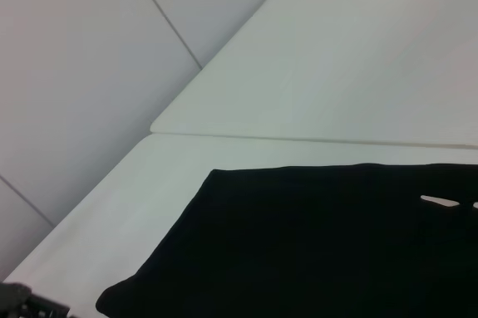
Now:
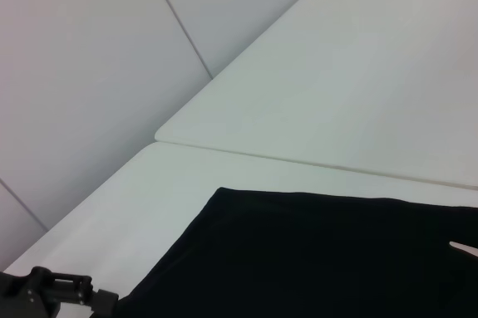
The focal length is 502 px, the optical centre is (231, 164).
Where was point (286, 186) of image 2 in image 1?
[274, 162]
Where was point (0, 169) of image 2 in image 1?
[4, 171]
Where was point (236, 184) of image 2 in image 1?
[227, 165]
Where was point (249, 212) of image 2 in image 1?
[241, 188]
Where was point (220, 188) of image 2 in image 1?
[213, 170]
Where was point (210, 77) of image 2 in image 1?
[200, 68]
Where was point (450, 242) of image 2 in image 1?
[421, 196]
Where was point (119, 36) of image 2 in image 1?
[108, 34]
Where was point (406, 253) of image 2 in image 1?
[383, 210]
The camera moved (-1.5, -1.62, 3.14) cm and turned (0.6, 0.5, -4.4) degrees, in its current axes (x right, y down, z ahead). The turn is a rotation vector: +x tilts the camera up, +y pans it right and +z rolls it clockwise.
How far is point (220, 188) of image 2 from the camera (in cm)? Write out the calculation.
Match in image 1: (213, 170)
Lens distortion: small
Without the rotation = (213, 170) rotated by (-0.6, -0.5, 4.4) degrees = (208, 174)
Shift in y = 174 - 188 = -14 px
Pixels from centre = 174 - 164 = 10 px
Depth = (focal length * move down - pixels from centre * move ahead) / shift = (502 * (-1.62) - 10 * 3.14) / (-14) = (-813.24 - 31.4) / (-14) = -844.64 / (-14) = 60.3 cm
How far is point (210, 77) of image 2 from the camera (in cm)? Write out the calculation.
Match in image 1: (200, 68)
Lens distortion: small
Without the rotation = (200, 68) rotated by (-0.6, -0.5, 4.4) degrees = (203, 71)
Shift in x = 203 - 210 = -7 px, too small to triangulate
Estimated depth ≈ 95.4 cm
